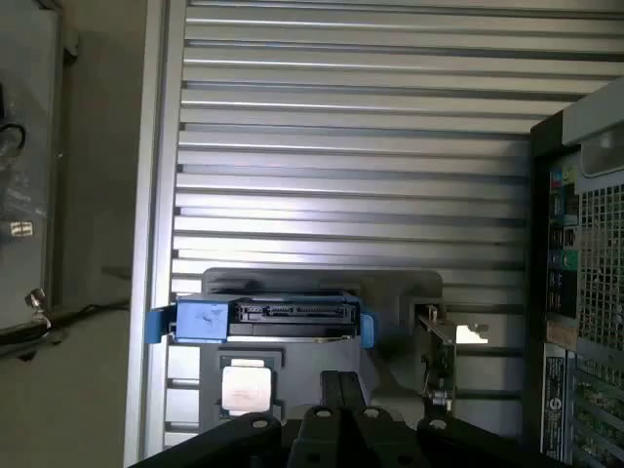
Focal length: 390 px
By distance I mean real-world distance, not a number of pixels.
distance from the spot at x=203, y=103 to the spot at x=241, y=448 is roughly 338 mm
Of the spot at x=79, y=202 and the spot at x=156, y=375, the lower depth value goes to the spot at x=156, y=375.
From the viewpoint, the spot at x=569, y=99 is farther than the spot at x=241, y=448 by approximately 267 mm.
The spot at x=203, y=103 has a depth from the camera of 365 mm.
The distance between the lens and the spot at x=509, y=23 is 361 mm.
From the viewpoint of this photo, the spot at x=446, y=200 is 358 mm away.
